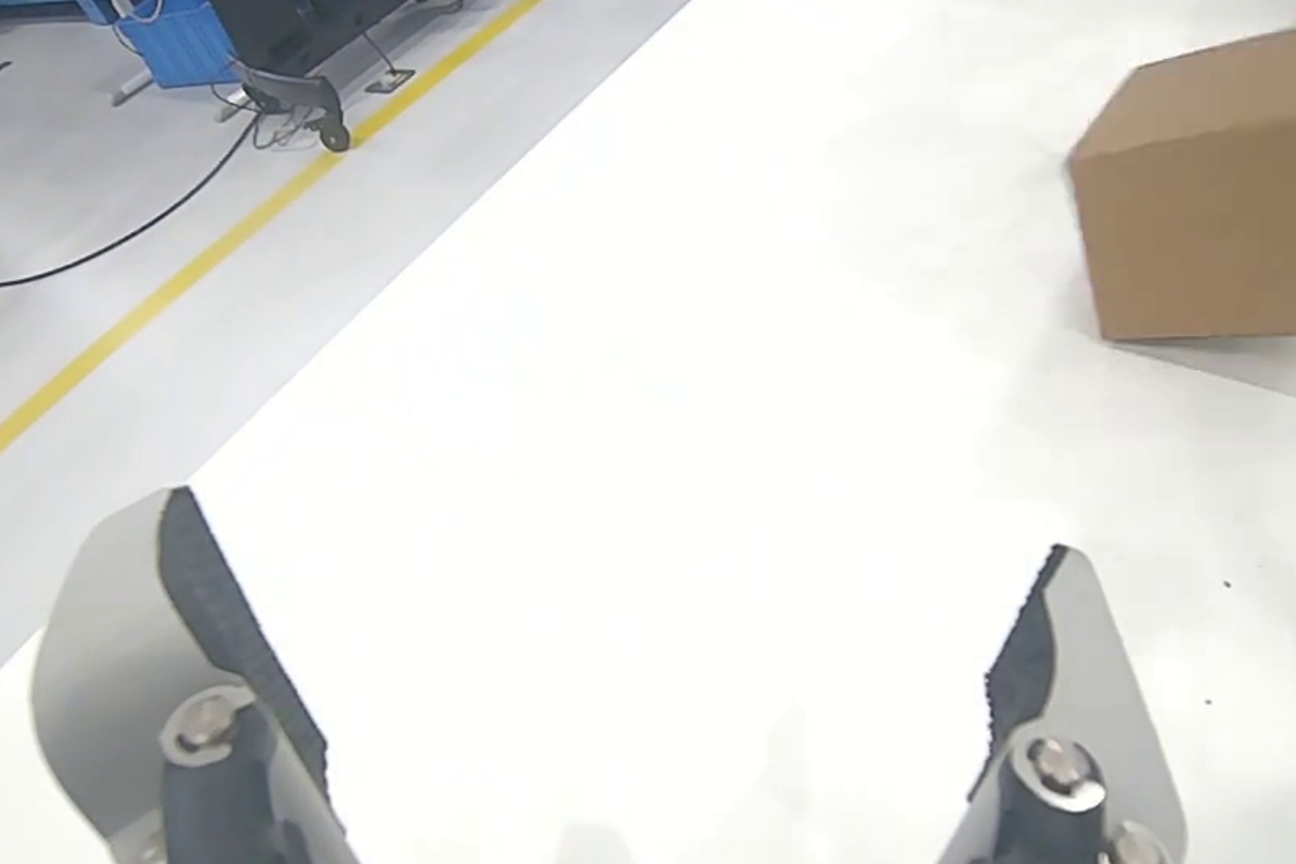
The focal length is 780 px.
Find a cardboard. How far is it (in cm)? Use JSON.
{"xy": [1231, 198], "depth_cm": 25.4}
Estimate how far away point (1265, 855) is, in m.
0.203
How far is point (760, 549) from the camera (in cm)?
29.1
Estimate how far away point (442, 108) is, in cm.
203.8
